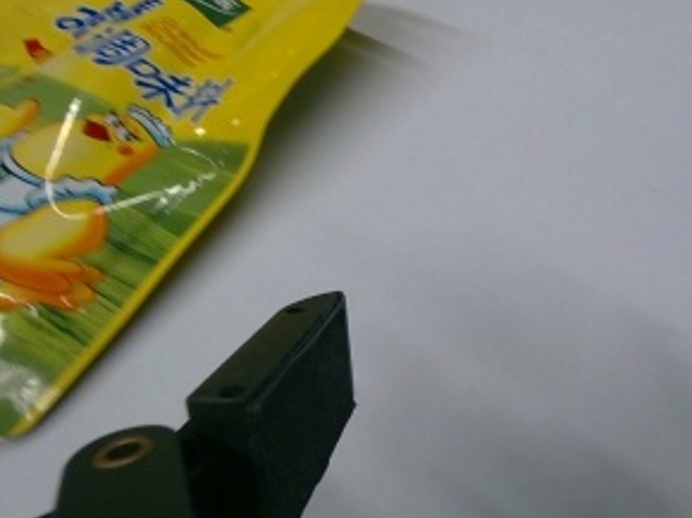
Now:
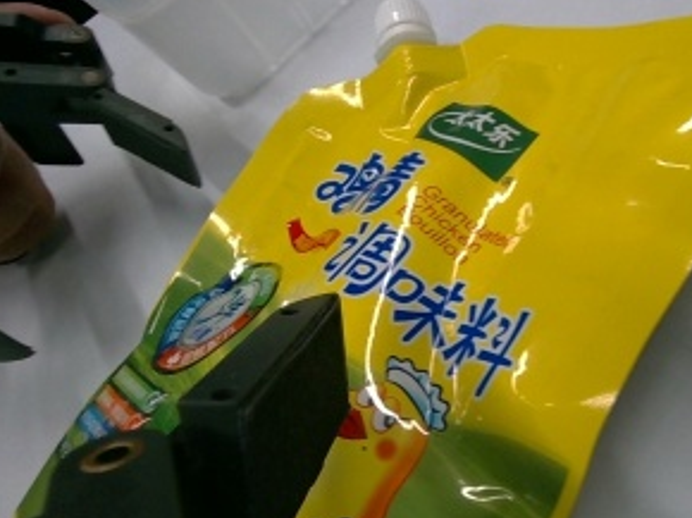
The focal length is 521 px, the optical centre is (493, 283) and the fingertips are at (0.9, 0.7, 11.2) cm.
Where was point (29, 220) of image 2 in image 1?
out of view
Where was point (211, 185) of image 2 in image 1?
out of view
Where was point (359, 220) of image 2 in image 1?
[104, 26]
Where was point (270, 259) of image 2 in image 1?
[7, 63]
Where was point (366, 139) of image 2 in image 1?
out of view
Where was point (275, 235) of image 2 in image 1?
[12, 48]
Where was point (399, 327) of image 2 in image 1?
[139, 89]
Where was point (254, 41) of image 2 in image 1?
out of view
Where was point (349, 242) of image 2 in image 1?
[95, 36]
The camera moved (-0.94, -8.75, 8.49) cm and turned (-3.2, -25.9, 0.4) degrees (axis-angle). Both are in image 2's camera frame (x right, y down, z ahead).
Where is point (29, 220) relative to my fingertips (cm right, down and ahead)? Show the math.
Match in image 1: out of view, so can't triangulate
Estimated depth ≈ 22.3 cm
Right of the camera ≈ -20.1 cm
Down from the camera ≈ -2.7 cm
Offset = (right, down, depth) - fingertips = (-20.1, -2.7, 22.3) - (0.9, 0.7, 11.2) = (-21.0, -3.4, 11.1) cm
Would the fingertips close on that exact spot? no
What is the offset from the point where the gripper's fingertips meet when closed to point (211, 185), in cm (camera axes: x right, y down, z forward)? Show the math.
Match in image 1: out of view, so can't triangulate
Estimated depth ≈ 22.3 cm
Right of the camera ≈ -12.2 cm
Down from the camera ≈ -4.3 cm
Offset = (right, down, depth) - fingertips = (-12.2, -4.3, 22.3) - (0.9, 0.7, 11.2) = (-13.1, -5.0, 11.1) cm
Would the fingertips close on that exact spot? no
